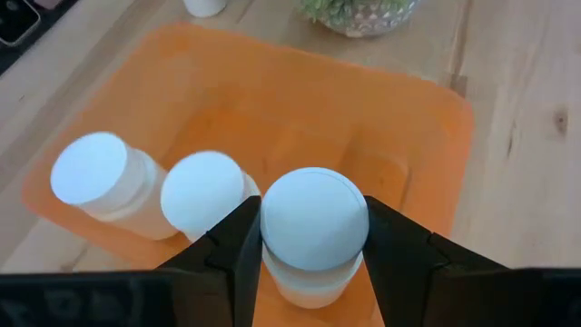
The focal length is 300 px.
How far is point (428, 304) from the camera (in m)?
0.06
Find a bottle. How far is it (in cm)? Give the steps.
Pixel: (107, 177)
Edges: (103, 221), (139, 151)
Apparent span = √((139 - 103)² + (221 - 151)²) = 79 px
Physical span ≈ 3.6 cm
Depth = focal length · physical span / apparent span = 300 · 3.6 / 79 = 13.7 cm
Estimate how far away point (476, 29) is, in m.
0.24
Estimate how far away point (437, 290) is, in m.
0.06
